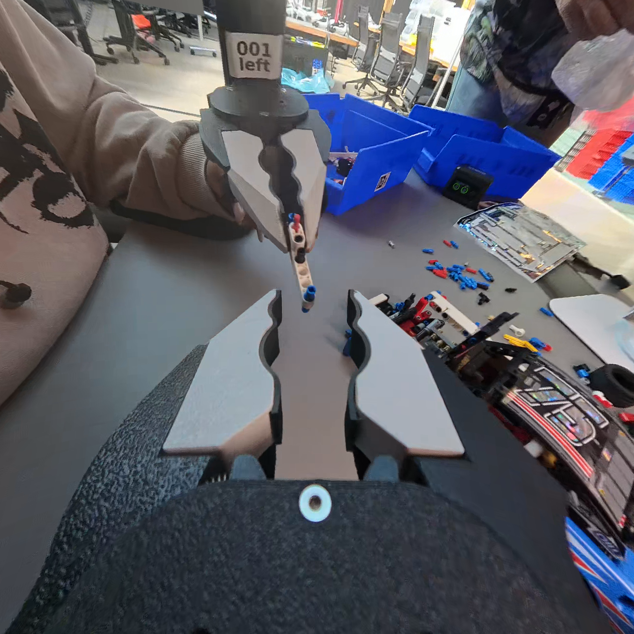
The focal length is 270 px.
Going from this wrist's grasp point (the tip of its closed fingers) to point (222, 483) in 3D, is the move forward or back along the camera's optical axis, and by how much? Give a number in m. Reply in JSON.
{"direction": "back", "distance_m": 0.101}

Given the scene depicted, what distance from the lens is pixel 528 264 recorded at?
430 millimetres

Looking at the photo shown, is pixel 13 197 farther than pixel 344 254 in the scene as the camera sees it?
No

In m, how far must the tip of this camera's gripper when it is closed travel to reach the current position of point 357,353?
0.06

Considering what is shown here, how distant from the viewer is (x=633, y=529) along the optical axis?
0.493 ft

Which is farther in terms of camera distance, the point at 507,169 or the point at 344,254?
the point at 507,169

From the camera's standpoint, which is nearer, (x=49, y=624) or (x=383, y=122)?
(x=49, y=624)

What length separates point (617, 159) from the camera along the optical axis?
11.471 ft

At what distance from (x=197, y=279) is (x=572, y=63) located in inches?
30.55

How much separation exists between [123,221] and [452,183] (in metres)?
0.59

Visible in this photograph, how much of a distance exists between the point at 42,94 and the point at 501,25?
860 mm

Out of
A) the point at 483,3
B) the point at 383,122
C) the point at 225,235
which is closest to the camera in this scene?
the point at 225,235

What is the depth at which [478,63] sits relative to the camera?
66.5 centimetres

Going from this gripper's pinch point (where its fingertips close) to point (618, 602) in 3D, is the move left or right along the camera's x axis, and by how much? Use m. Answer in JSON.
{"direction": "right", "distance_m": 0.157}

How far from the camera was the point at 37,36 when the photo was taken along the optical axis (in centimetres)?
24.1

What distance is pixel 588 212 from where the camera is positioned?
298.5 centimetres

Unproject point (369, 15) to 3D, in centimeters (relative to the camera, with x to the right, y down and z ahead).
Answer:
(75.5, -435.7, 383.8)

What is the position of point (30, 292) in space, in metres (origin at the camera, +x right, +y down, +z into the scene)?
(-0.206, -0.018, 0.192)

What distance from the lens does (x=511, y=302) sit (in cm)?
36.7

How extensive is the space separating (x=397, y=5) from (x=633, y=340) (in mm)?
6426

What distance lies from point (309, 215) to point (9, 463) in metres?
0.23

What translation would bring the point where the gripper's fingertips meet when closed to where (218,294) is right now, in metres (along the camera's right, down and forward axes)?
(-0.103, -0.009, 0.125)

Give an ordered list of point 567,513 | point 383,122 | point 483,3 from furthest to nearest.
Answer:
point 483,3 > point 383,122 > point 567,513

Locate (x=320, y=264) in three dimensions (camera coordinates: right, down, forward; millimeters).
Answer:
(4, -67, 343)

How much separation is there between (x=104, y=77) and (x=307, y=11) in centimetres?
216.1

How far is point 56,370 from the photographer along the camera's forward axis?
20.0cm

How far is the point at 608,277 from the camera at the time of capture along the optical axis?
1.551 feet
